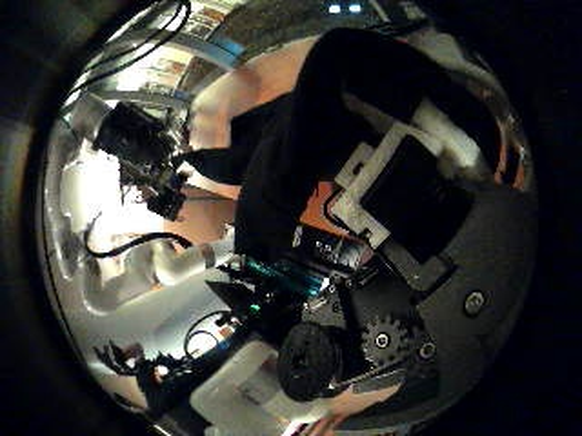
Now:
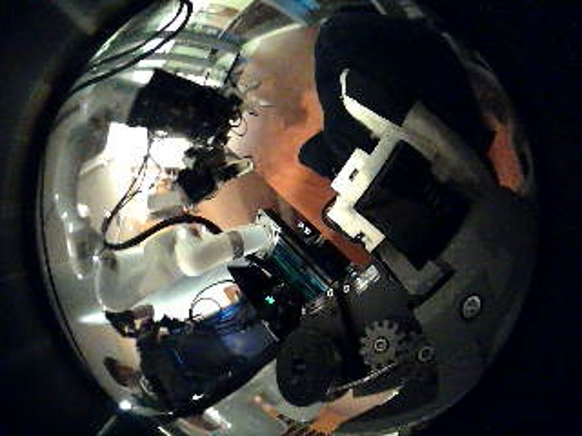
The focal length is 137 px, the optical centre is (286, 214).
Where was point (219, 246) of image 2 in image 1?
[191, 256]
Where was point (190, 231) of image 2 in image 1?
[165, 245]
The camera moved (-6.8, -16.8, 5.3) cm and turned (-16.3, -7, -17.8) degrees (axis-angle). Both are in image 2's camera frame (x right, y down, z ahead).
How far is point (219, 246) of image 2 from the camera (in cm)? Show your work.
Match in image 1: (191, 256)
Lens distortion: too large to triangulate
Estimated depth ≈ 37.6 cm
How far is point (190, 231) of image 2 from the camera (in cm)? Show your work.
Match in image 1: (165, 245)
Lens distortion: too large to triangulate
Estimated depth ≈ 35.2 cm
